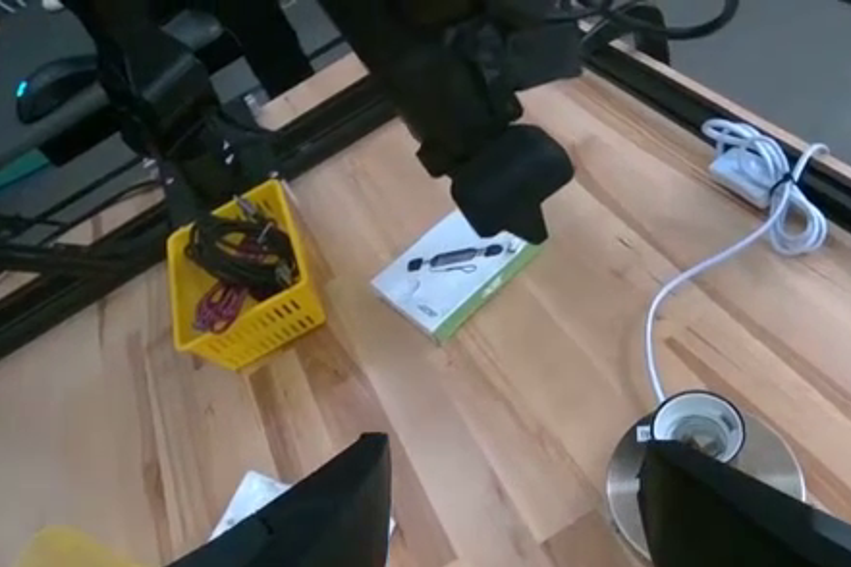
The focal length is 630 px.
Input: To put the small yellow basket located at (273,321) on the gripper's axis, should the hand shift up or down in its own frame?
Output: down
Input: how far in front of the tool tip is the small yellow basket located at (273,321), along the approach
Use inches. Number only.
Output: 14.5
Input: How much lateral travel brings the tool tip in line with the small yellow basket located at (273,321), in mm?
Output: left: 160
